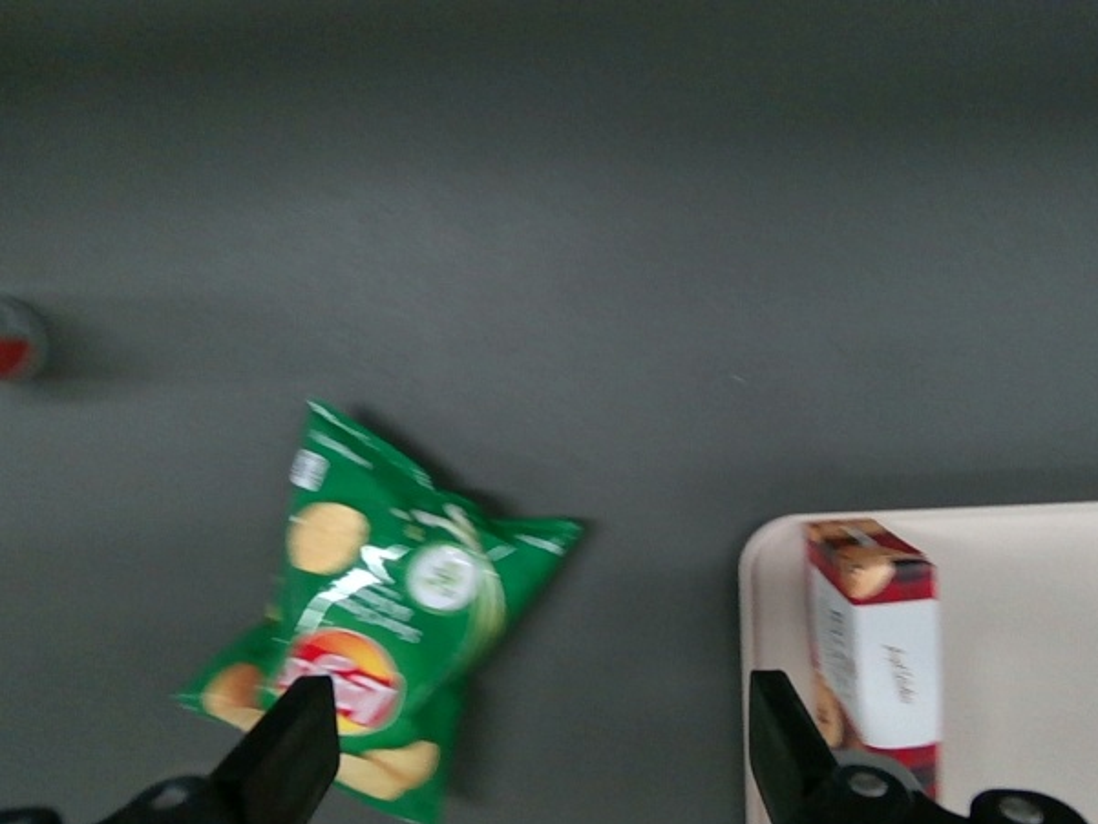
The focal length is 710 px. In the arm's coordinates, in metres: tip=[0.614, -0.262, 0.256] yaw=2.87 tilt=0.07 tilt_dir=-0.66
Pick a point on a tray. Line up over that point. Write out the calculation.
Tray: at (1053, 592)
Spot straight below the gripper: (594, 482)
Error right in the picture ≈ 0.247 m
Error up in the picture ≈ -0.059 m
Picture right, in the arm's axes = (cos(yaw), sin(yaw)) = (cos(2.87), sin(2.87)) = (-0.963, 0.268)
Picture up, in the arm's axes = (-sin(yaw), cos(yaw)) = (-0.268, -0.963)
Move = error right · picture right + error up · picture up = 0.247 · (-0.963, 0.268) + (-0.059) · (-0.268, -0.963) = (-0.222, 0.123) m
New position = tip + move = (0.614, -0.262) + (-0.222, 0.123) = (0.392, -0.139) m
Length of the move = √((-0.222)² + 0.123²) = 0.254 m
Lined up before the move (within 0.02 m)? 0.254 ≥ 0.02, so no
